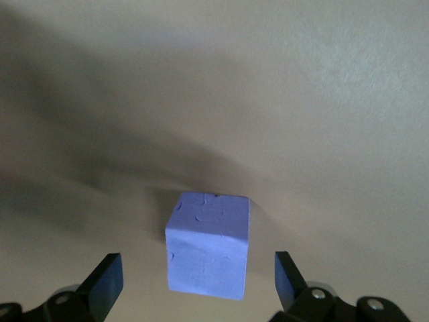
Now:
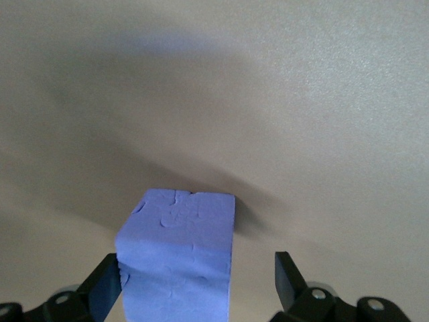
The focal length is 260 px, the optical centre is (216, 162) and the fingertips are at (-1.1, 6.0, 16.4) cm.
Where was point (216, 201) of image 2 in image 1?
[235, 202]
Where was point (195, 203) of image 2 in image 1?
[219, 204]
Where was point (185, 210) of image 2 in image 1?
[213, 209]
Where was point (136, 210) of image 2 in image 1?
[176, 208]
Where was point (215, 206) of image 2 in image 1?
[235, 206]
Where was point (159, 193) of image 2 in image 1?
[192, 195]
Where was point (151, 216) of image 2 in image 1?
[188, 213]
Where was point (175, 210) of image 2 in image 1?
[205, 209]
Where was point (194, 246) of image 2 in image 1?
[222, 235]
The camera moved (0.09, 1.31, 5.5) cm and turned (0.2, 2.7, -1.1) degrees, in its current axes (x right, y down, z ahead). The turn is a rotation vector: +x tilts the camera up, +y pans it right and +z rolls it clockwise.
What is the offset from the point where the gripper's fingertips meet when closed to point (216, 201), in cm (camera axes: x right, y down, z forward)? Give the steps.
Match in image 1: (235, 202)
Lens distortion: small
Without the rotation = (235, 202) rotated by (-0.2, -2.7, 1.1) degrees = (222, 203)
Parallax in x = 222 − 216 = 6 px, too small to triangulate
Depth by eye ≈ 16.5 cm
Right of the camera = (x − centre x) × depth / focal length = (216 − 216) × 16.5 / 260 = 0.0 cm
Down from the camera = (y − centre y) × depth / focal length = (201 − 162) × 16.5 / 260 = 2.5 cm
From the fingertips = (right, down, depth) − fingertips = (0.0, 2.5, 16.5) − (-1.1, 6.0, 16.4) = (1.1, -3.5, 0.1) cm
Is that point where the fingertips would close? no
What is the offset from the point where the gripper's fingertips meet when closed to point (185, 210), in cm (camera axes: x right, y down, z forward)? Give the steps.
Match in image 1: (213, 209)
Lens distortion: small, but the point shifts too little to triangulate reliably
Depth by eye ≈ 15.2 cm
Right of the camera = (x − centre x) × depth / focal length = (185 − 216) × 15.2 / 260 = -1.8 cm
Down from the camera = (y − centre y) × depth / focal length = (210 − 162) × 15.2 / 260 = 2.8 cm
From the fingertips = (right, down, depth) − fingertips = (-1.8, 2.8, 15.2) − (-1.1, 6.0, 16.4) = (-0.7, -3.2, -1.2) cm
Is that point where the fingertips would close? no
